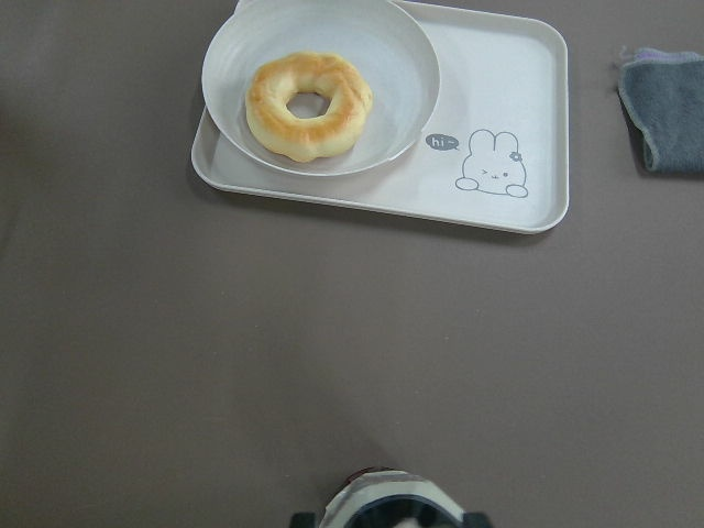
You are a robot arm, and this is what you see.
From the camera, how far is the tray at (x=506, y=110)? -> Approximately 453 mm.
Between the tray at (x=506, y=110) and the spot at (x=538, y=362), how far is it? -> Approximately 223 mm.
If I'm looking through this camera, how far away is the spot at (x=266, y=458)? -> Approximately 345 mm.
distance from camera to the spot at (x=462, y=506)? -> Approximately 338 mm.
The spot at (x=504, y=25) nearer to the lens than the spot at (x=200, y=448)? -> No.
What's the distance to the spot at (x=90, y=351) from the camera position? -> Approximately 368 mm.
Give the 3D distance separating the spot at (x=90, y=351) and the spot at (x=462, y=506). -> Approximately 280 mm.
What distance separates the spot at (x=183, y=350) from the camera? -> Approximately 370 mm.
